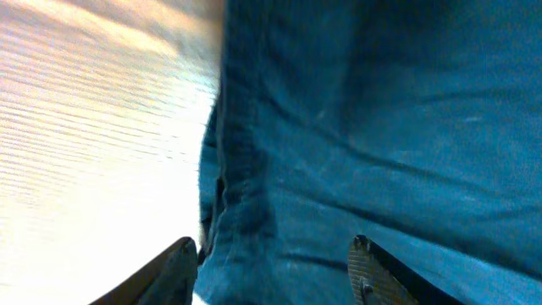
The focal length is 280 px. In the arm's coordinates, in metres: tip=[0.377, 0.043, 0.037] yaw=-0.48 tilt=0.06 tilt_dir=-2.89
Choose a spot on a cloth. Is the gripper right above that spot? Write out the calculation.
Cloth: at (373, 141)
Where the gripper would land: (276, 175)
Gap right in the image ≈ 0.043 m
Gap up in the image ≈ 0.020 m
Image right, in the arm's axes = (cos(yaw), sin(yaw)) = (cos(-0.48), sin(-0.48)) = (0.887, -0.462)
Image up, in the arm's axes = (-sin(yaw), cos(yaw)) = (0.462, 0.887)
Move = gap right * image right + gap up * image up = 0.043 * (0.887, -0.462) + 0.020 * (0.462, 0.887) = (0.047, -0.002) m
New position = tip + move = (0.377, 0.043) + (0.047, -0.002) = (0.424, 0.041) m
Distance to move = sqrt(0.047^2 + (-0.002)^2) = 0.047 m
Lined up (within 0.02 m)? 0.047 >= 0.02, so no
